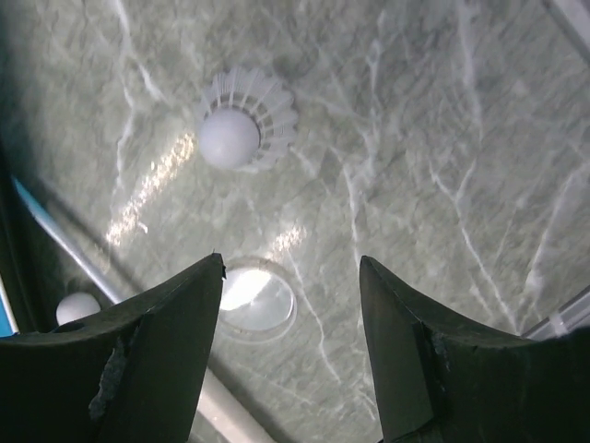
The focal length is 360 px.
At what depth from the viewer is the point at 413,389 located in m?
0.075

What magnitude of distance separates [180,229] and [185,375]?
0.155 metres

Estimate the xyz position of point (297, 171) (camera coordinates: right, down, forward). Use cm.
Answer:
(-0.3, -3.1, 23.3)

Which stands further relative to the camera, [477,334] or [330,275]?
[330,275]

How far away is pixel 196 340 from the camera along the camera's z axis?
0.115 metres

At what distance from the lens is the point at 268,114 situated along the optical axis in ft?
0.696

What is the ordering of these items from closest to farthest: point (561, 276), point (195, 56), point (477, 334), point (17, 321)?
point (477, 334) → point (195, 56) → point (17, 321) → point (561, 276)

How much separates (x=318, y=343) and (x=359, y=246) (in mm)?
90

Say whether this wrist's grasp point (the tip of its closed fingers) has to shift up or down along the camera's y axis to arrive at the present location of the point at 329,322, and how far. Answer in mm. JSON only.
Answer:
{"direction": "down", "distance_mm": 61}

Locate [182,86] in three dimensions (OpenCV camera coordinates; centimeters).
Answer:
(-7.0, -7.8, 21.2)

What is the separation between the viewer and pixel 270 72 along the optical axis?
0.210 meters

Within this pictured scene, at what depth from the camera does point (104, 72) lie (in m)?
0.208

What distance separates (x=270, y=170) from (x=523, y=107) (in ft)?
0.529

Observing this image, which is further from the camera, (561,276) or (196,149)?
(561,276)

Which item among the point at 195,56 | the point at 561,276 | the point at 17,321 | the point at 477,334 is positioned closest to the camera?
the point at 477,334

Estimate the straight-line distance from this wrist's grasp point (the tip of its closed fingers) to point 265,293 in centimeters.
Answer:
12.6

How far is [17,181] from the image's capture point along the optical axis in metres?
0.215

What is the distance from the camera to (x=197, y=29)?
0.659ft

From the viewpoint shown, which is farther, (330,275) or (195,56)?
(330,275)

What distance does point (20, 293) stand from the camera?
0.732 ft

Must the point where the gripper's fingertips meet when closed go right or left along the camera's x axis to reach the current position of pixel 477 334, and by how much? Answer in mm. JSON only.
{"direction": "right", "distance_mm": 41}

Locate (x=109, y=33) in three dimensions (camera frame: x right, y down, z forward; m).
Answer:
(-0.108, -0.104, 0.200)

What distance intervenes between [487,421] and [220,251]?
0.219 m

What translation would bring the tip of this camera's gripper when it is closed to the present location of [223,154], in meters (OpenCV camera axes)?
(-0.028, -0.046, 0.005)

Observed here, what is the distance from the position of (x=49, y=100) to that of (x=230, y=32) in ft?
0.378

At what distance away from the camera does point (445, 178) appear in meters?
0.238

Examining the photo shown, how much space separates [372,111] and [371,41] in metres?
0.039
